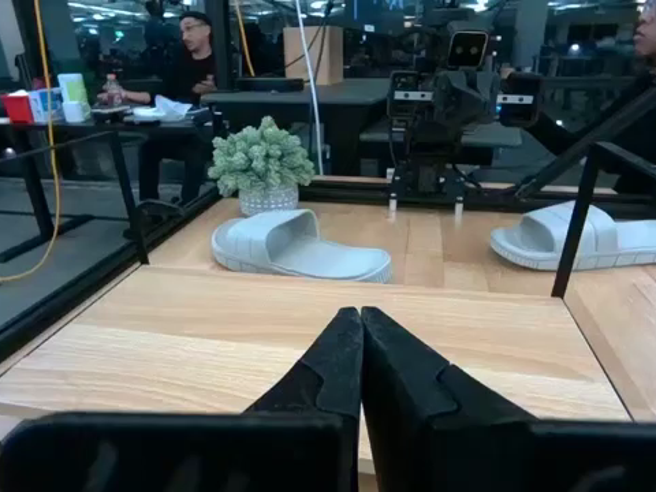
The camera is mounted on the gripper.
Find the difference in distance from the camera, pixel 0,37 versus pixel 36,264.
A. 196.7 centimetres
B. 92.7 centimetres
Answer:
B
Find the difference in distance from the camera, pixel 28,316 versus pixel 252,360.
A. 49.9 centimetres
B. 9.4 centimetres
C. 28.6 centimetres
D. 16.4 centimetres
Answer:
B
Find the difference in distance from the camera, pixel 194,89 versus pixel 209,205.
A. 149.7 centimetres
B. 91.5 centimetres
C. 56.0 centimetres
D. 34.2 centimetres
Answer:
A
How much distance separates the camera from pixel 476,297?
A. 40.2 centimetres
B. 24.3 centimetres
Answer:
A
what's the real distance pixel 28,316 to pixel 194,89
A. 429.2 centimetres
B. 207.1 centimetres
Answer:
B
